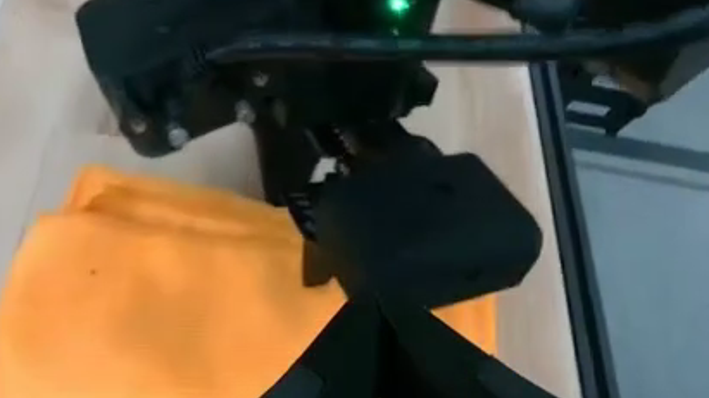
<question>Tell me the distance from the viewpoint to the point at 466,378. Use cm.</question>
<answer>6.8cm</answer>
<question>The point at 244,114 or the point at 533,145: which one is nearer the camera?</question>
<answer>the point at 244,114</answer>
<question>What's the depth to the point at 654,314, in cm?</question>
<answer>127.3cm</answer>
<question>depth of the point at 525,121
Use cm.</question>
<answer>36.0cm</answer>
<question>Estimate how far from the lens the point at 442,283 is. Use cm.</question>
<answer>16.8cm</answer>
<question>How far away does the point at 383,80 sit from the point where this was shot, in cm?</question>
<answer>19.2cm</answer>
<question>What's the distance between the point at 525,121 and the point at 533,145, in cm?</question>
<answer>1.8cm</answer>
